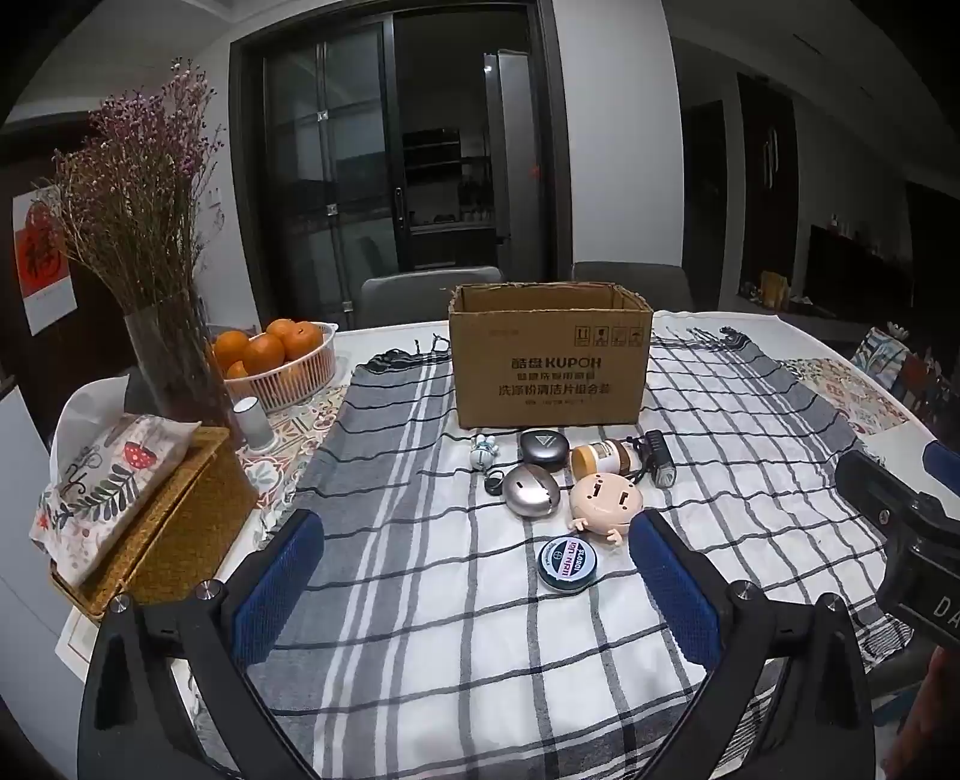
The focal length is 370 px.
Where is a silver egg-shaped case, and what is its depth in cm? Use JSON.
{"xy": [533, 497], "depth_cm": 32.3}
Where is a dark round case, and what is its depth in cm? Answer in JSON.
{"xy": [543, 446], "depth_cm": 38.2}
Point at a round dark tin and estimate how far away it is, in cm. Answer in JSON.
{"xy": [567, 564], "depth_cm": 26.5}
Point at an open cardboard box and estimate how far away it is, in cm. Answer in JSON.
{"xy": [549, 357], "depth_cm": 40.0}
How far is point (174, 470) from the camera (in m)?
0.274
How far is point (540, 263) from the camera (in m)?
1.765
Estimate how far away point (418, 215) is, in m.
2.778
